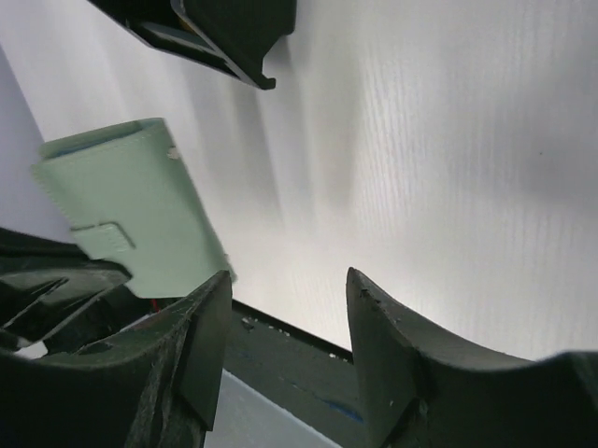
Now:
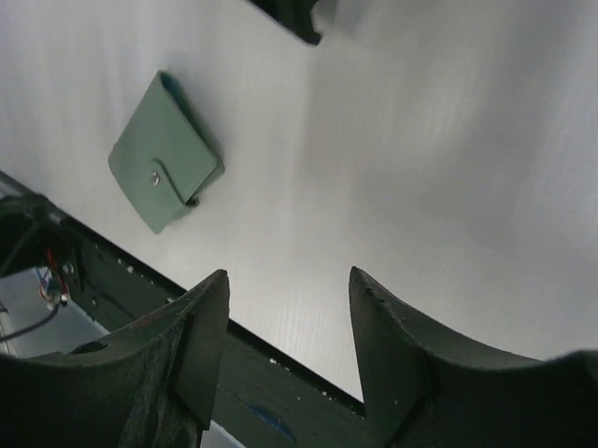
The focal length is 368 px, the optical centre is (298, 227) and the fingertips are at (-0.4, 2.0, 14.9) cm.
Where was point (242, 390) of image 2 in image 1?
[317, 388]
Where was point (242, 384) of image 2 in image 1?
[316, 382]
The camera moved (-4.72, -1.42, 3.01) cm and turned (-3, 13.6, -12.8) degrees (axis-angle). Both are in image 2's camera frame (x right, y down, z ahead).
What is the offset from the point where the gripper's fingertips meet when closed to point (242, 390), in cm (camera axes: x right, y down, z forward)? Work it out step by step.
Match in image 1: (317, 388)
Lens distortion: small
With the camera's turn undone = (317, 388) rotated by (3, -13.6, 12.8) degrees = (195, 360)
Shift in x = 195 - 242 = -47 px
Pixels from centre = 195 - 298 = -103 px
Depth = (focal length * move right - pixels from centre * move ahead) / shift = (368 * (-4.72) - (-103) * 3.01) / (-47) = (-1736.96 - (-310.03)) / (-47) = -1426.93 / (-47) = 30.4 cm
Right of the camera ≈ -4.7 cm
Down from the camera ≈ 13.7 cm
From the fingertips = (right, down, depth) - fingertips = (-4.7, 13.7, 30.4) - (-0.4, 2.0, 14.9) = (-4.3, 11.7, 15.5) cm
Is that point where the fingertips would close? no
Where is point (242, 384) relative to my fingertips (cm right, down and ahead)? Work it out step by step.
Match in image 1: (316, 382)
Lens distortion: small
With the camera's turn undone = (316, 382) rotated by (3, -13.6, 12.8) degrees = (196, 354)
Shift in x = 196 - 242 = -46 px
Pixels from centre = 196 - 298 = -102 px
Depth = (focal length * move right - pixels from centre * move ahead) / shift = (368 * (-4.72) - (-102) * 3.01) / (-46) = (-1736.96 - (-307.02)) / (-46) = -1429.94 / (-46) = 31.1 cm
Right of the camera = (x - centre x) * depth / focal length = (242 - 298) * 31.1 / 368 = -4.7 cm
Down from the camera = (y - centre y) * depth / focal length = (384 - 227) * 31.1 / 368 = 13.3 cm
From the fingertips = (right, down, depth) - fingertips = (-4.7, 13.3, 31.1) - (-0.4, 2.0, 14.9) = (-4.3, 11.3, 16.2) cm
Is that point where the fingertips would close? no
